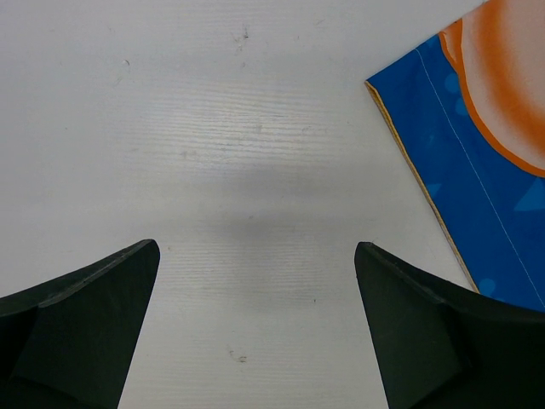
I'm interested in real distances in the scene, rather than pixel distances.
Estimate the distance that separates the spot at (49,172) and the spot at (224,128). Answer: roughly 149 millimeters
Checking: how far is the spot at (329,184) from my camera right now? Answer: roughly 277 millimeters
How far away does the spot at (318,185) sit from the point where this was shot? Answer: roughly 277 millimeters
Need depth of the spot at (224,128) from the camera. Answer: roughly 269 millimeters
